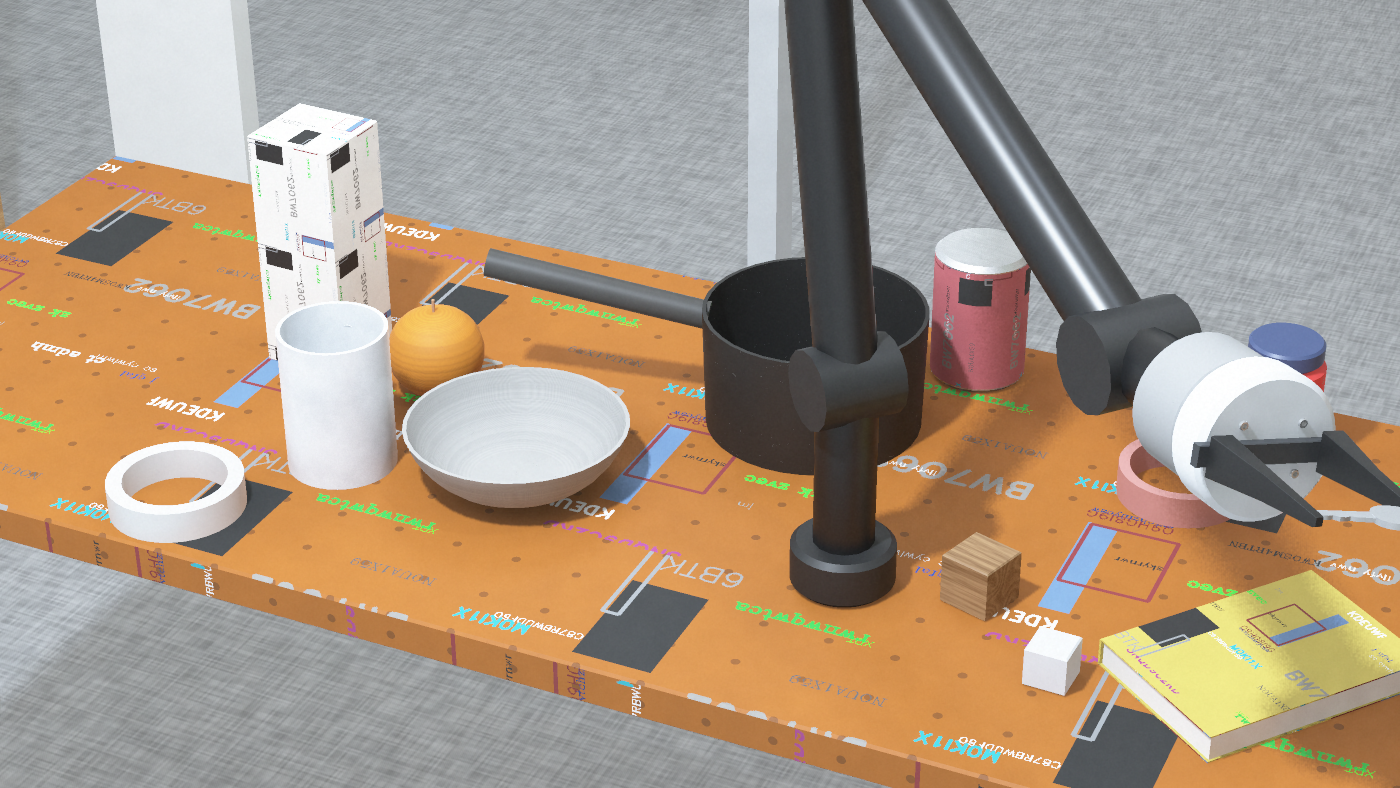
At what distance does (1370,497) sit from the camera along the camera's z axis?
126.8 centimetres

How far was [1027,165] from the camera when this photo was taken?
1.47 m

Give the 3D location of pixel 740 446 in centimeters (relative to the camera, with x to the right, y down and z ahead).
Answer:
(3.0, 3.9, 194.4)

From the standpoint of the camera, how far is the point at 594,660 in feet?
5.68

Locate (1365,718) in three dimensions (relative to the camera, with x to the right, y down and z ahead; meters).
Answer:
(0.426, 0.208, 1.675)

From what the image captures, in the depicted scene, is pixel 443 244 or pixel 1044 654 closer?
pixel 1044 654

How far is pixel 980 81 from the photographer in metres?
1.50

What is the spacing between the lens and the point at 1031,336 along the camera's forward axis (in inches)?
143.87

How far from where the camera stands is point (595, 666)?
1727 mm

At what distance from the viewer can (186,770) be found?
2.83 meters

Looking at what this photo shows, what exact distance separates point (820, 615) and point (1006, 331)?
0.34 metres

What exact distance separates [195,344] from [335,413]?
0.885 feet

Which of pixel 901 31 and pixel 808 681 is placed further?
pixel 808 681

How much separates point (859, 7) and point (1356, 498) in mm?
2920

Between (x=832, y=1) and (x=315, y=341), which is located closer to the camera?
(x=832, y=1)

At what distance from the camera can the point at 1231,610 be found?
1743mm

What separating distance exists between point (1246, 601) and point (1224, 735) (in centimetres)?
14.5

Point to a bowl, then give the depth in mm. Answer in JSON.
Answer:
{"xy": [516, 435], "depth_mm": 1966}
